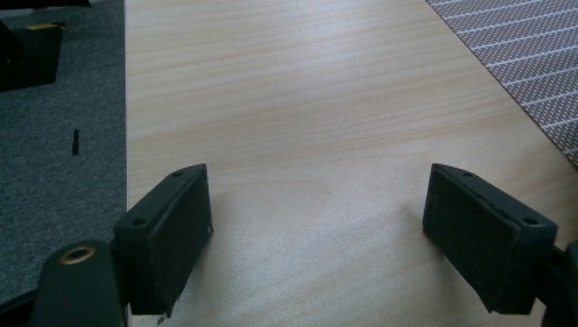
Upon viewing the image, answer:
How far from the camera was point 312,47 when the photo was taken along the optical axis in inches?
5.85

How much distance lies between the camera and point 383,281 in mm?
94

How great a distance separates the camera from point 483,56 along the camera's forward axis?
14.6 cm

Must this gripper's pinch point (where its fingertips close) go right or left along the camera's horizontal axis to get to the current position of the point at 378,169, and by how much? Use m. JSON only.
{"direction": "right", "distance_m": 0.025}

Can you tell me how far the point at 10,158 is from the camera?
0.905m

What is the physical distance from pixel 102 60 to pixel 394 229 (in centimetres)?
131.7

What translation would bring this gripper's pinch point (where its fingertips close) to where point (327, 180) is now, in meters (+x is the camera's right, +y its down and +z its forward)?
(0.005, -0.001, -0.001)

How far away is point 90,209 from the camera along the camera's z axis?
0.816 m

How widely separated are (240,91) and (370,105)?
58 mm

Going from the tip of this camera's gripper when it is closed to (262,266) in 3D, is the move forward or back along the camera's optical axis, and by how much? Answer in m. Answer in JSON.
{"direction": "back", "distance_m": 0.017}

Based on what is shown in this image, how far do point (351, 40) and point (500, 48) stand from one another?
76 mm

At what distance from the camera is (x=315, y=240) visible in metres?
0.101

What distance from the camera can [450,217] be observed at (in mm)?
79

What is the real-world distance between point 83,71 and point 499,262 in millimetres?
1347

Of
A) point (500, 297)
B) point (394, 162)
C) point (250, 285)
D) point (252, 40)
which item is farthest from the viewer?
point (252, 40)

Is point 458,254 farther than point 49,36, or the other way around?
point 49,36

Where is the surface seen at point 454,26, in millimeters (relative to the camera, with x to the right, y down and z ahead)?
(88, -73, 157)

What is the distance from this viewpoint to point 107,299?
47 mm

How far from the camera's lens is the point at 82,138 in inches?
36.83

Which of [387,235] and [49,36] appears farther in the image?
[49,36]

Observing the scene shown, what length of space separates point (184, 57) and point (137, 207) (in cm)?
9.9

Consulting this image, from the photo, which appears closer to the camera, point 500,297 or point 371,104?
point 500,297

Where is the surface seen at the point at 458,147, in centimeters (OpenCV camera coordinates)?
(6.9, -0.6, 12.0)

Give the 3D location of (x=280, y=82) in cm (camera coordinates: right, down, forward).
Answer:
(-0.4, -3.8, 13.7)

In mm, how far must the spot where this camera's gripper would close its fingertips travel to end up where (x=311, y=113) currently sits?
32

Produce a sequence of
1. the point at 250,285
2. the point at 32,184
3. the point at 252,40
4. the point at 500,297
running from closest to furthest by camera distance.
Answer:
1. the point at 500,297
2. the point at 250,285
3. the point at 252,40
4. the point at 32,184

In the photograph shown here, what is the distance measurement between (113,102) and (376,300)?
1.137 meters
